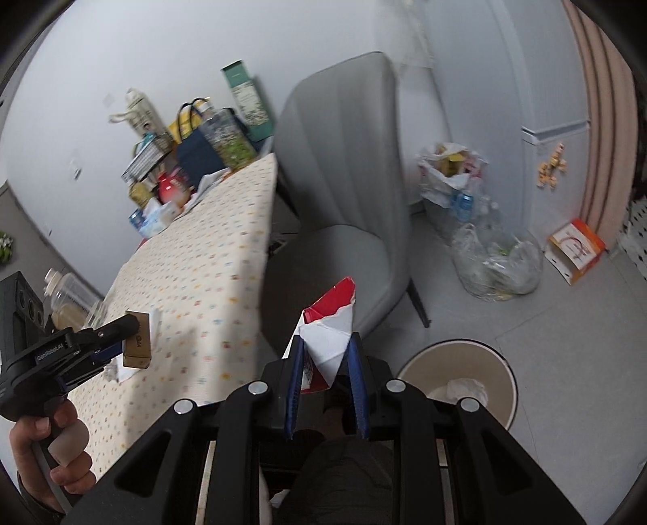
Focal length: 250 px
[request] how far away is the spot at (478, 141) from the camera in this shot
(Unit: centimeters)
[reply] Roughly 73.5 centimeters
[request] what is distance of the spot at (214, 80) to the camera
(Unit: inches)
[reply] Roughly 27.4 inches
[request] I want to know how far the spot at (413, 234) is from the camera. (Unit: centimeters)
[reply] Roughly 120.5 centimeters
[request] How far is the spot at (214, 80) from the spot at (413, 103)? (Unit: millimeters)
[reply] Roughly 849 millimeters
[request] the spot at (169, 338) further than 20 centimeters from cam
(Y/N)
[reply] Y
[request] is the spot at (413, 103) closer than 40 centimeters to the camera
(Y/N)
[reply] N
